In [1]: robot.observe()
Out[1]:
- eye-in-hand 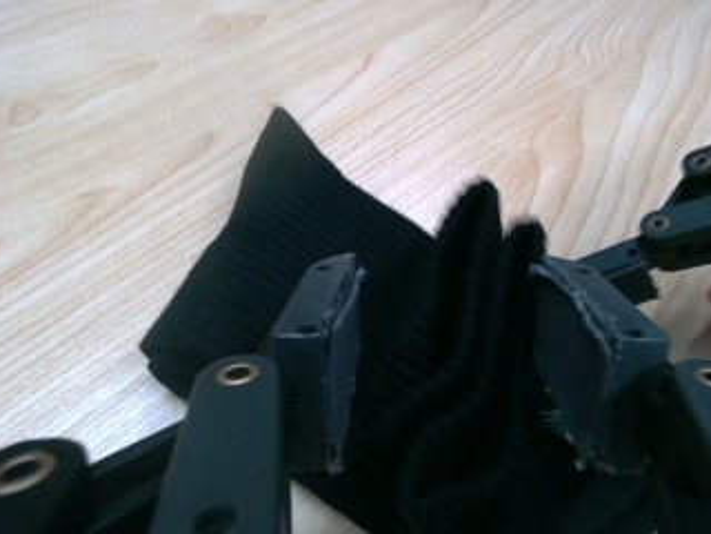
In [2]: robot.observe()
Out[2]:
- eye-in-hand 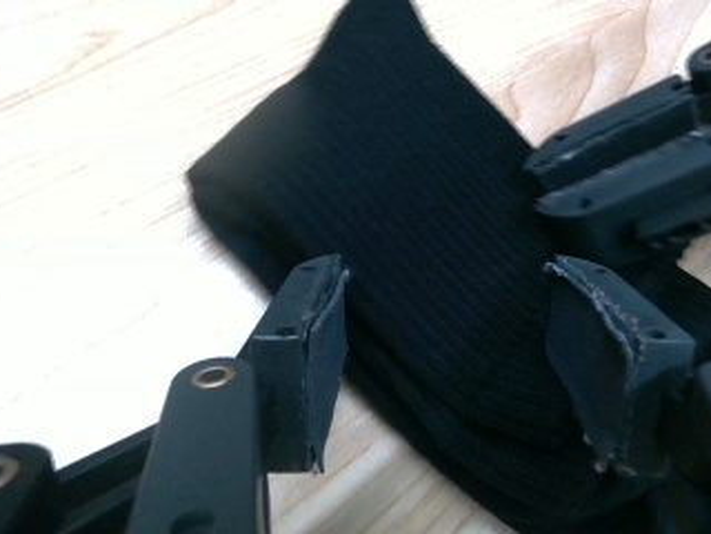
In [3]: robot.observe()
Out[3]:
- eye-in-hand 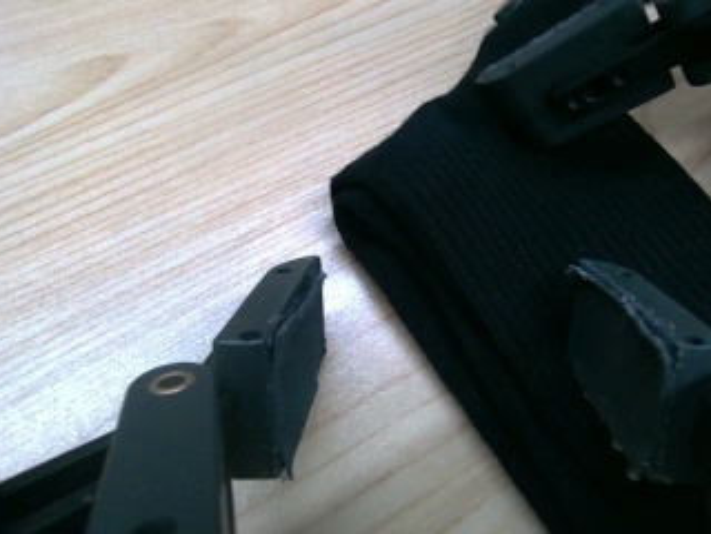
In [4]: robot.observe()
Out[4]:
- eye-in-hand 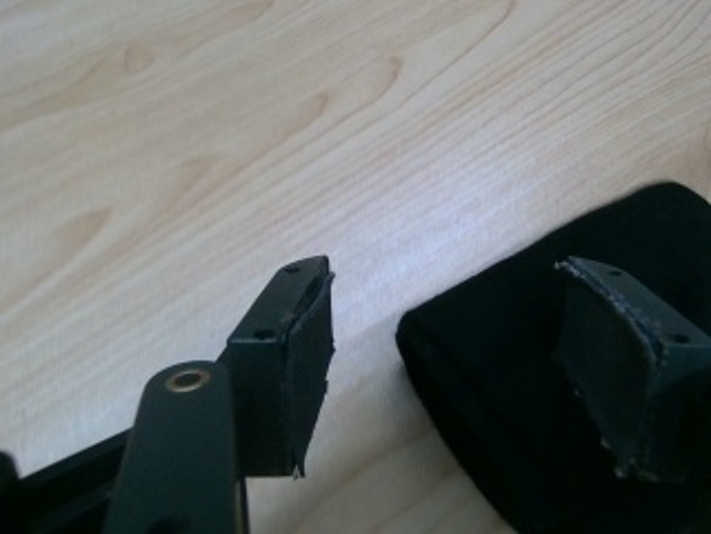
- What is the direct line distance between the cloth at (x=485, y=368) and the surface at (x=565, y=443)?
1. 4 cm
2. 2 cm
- 2.
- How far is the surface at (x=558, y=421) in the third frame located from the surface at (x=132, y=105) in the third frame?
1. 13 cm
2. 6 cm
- 1.
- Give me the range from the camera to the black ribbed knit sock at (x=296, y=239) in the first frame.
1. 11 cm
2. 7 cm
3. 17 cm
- 3.
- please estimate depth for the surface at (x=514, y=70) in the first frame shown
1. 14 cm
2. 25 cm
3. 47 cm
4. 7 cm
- 2.
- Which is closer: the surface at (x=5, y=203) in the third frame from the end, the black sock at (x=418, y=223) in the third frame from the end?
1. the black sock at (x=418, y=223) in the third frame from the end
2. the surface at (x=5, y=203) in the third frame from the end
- 1.
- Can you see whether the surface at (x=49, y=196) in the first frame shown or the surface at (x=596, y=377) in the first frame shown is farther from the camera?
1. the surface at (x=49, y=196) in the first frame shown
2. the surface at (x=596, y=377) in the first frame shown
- 1.
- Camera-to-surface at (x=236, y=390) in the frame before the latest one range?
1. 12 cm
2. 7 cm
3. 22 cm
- 2.
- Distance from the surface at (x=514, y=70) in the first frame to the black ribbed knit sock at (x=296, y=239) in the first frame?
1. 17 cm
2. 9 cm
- 1.
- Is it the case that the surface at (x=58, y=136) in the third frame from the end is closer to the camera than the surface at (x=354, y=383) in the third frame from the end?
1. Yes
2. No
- 2.
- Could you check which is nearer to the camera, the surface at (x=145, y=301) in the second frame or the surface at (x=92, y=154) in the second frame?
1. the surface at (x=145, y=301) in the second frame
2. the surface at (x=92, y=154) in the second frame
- 1.
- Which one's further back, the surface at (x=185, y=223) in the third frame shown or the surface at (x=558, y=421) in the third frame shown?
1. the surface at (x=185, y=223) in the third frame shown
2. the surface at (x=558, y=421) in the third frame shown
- 1.
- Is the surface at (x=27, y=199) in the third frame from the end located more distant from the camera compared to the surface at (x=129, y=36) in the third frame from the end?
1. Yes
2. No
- 2.
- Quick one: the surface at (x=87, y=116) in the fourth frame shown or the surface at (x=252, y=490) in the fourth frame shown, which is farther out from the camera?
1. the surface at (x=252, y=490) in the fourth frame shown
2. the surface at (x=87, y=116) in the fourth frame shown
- 2.
